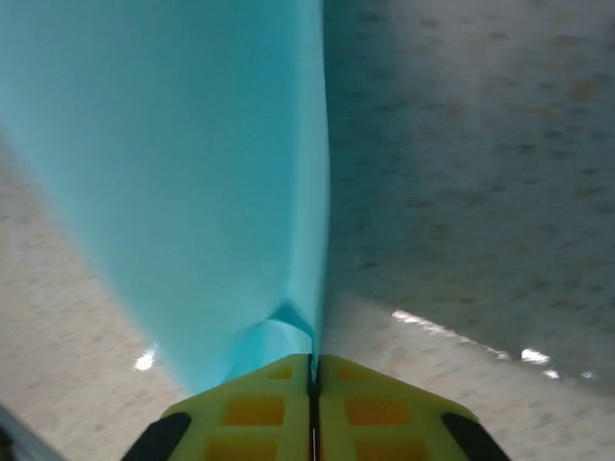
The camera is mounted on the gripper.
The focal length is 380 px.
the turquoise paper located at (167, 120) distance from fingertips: 9.9 cm.
